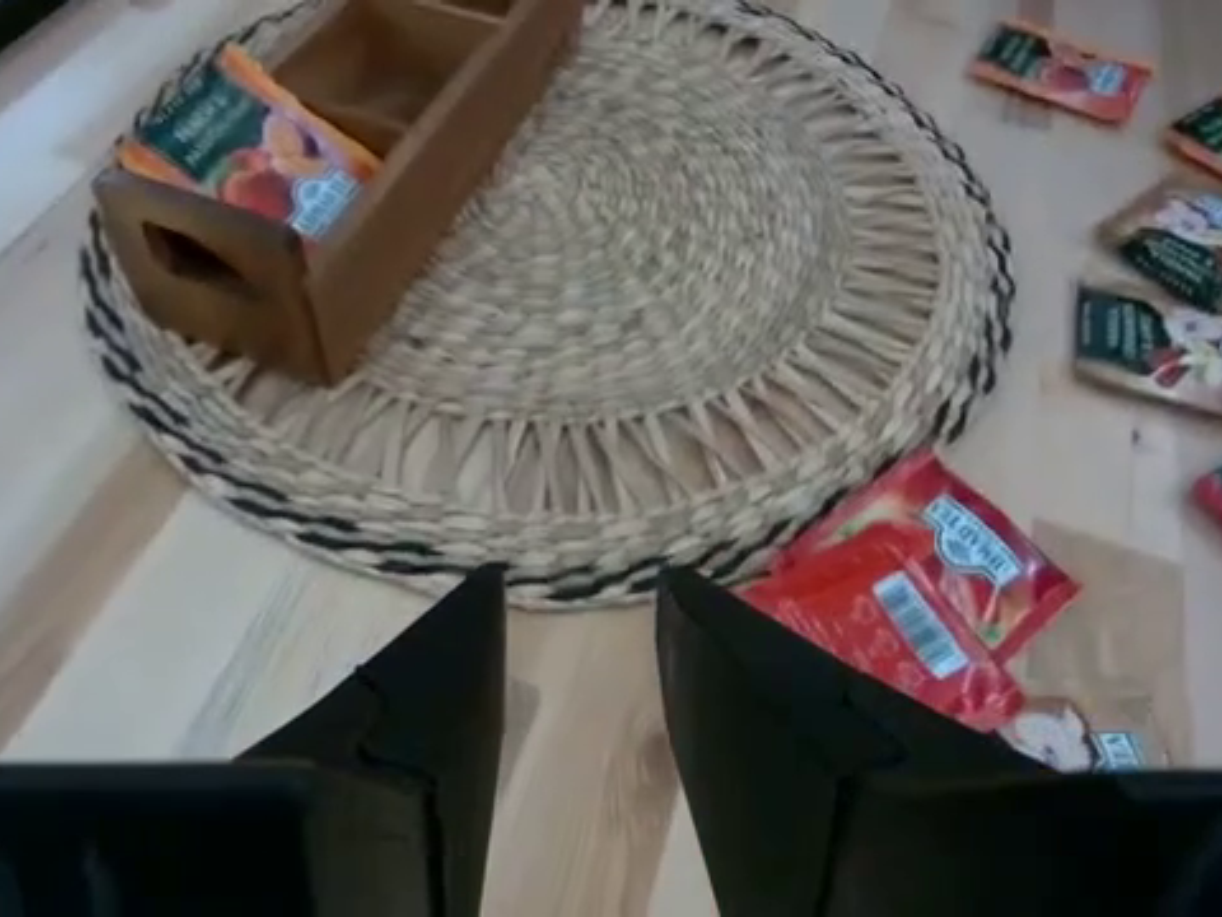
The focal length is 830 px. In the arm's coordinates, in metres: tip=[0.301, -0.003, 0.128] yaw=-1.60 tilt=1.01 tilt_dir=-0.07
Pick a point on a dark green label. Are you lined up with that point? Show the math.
Dark green label: at (1121, 322)
Spot straight below the gripper: (516, 850)
Gap right in the image ≈ 0.233 m
Gap up in the image ≈ 0.188 m
Image right, in the arm's axes = (cos(yaw), sin(yaw)) = (cos(-1.60), sin(-1.60)) = (-0.029, -1.000)
Image up, in the arm's axes = (-sin(yaw), cos(yaw)) = (1.000, -0.029)
Move = gap right × image right + gap up × image up = 0.233 × (-0.029, -1.000) + 0.188 × (1.000, -0.029) = (0.181, -0.238) m
Target = tip + move = (0.301, -0.003) + (0.181, -0.238) = (0.482, -0.241) m
Length of the move = √(0.181² + (-0.238)²) = 0.299 m
Lined up (within 0.02 m)? 0.299 ≥ 0.02, so no
